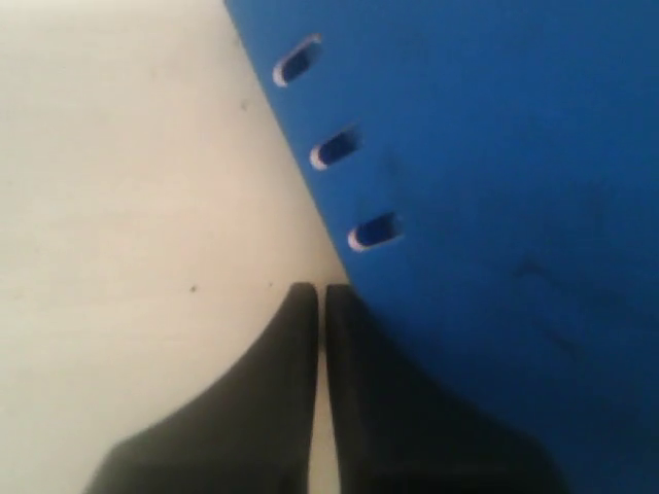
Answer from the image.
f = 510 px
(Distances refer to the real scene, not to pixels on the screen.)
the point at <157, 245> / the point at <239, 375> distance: 2.2 inches
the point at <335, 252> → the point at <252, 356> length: 1.8 inches
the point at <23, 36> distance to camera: 5.0 inches
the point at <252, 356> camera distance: 3.4 inches
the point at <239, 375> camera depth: 3.2 inches
